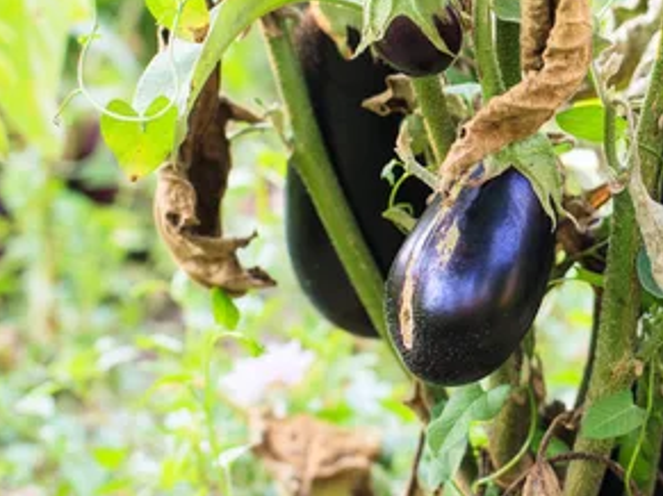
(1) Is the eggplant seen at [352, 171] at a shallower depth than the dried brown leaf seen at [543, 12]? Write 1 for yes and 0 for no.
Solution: 0
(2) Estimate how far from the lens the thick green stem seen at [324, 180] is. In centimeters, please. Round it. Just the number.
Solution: 111
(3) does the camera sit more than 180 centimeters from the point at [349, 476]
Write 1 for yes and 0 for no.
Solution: 0
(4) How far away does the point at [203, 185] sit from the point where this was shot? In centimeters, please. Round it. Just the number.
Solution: 116
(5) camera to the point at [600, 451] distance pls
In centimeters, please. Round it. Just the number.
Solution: 103
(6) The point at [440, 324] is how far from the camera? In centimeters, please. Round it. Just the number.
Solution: 94
